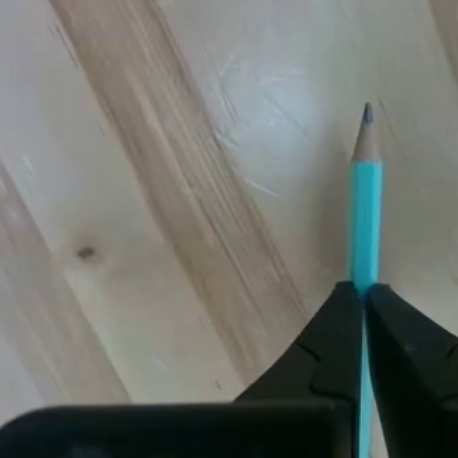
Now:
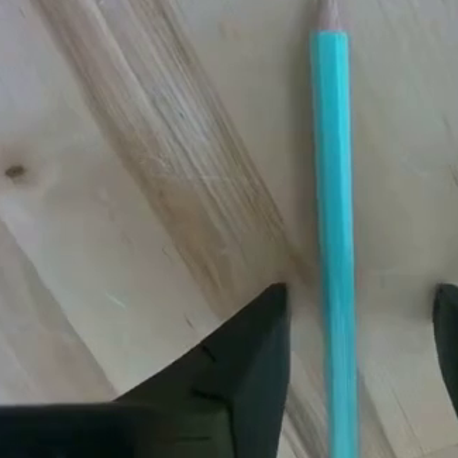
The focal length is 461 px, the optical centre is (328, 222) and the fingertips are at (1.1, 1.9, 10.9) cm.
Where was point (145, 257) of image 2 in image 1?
[185, 326]
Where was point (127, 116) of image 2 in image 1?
[178, 213]
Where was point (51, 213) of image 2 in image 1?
[111, 286]
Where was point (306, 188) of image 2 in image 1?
[323, 278]
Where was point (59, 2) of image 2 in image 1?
[132, 123]
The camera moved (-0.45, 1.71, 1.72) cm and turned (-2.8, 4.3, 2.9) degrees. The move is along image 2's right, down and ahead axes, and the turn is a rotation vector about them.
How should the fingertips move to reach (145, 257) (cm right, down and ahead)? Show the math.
Match in image 1: (185, 326)
Lens distortion: small
Without the rotation = (185, 326) rotated by (2.8, -4.3, -2.9) degrees = (153, 313)
Shift in y = 313 - 257 = 56 px
Pixels from centre = 313 - 222 = 91 px
Depth = (focal length * move down - pixels from centre * move ahead) / shift = (461 * 1.71 - 91 * 1.72) / 56 = (788.31 - 156.52) / 56 = 631.79 / 56 = 11.3 cm
Right of the camera = (x - centre x) * depth / focal length = (145 - 328) * 11.3 / 461 = -4.5 cm
Down from the camera = (y - centre y) * depth / focal length = (257 - 222) * 11.3 / 461 = 0.9 cm
Offset = (right, down, depth) - fingertips = (-4.5, 0.9, 11.3) - (1.1, 1.9, 10.9) = (-5.6, -1.0, 0.4) cm
Between the fingers? no
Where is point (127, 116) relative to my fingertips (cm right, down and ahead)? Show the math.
Match in image 1: (178, 213)
Lens distortion: small
Without the rotation = (178, 213) rotated by (2.8, -4.3, -2.9) degrees = (138, 199)
Shift in y = 199 - 116 = 83 px
Pixels from centre = 199 - 222 = -23 px
Depth = (focal length * move down - pixels from centre * move ahead) / shift = (461 * 1.71 - (-23) * 1.72) / 83 = (788.31 - (-39.56)) / 83 = 827.87 / 83 = 10.0 cm
Right of the camera = (x - centre x) * depth / focal length = (127 - 328) * 10.0 / 461 = -4.4 cm
Down from the camera = (y - centre y) * depth / focal length = (116 - 222) * 10.0 / 461 = -2.3 cm
Offset = (right, down, depth) - fingertips = (-4.4, -2.3, 10.0) - (1.1, 1.9, 10.9) = (-5.5, -4.2, -0.9) cm
Between the fingers? no
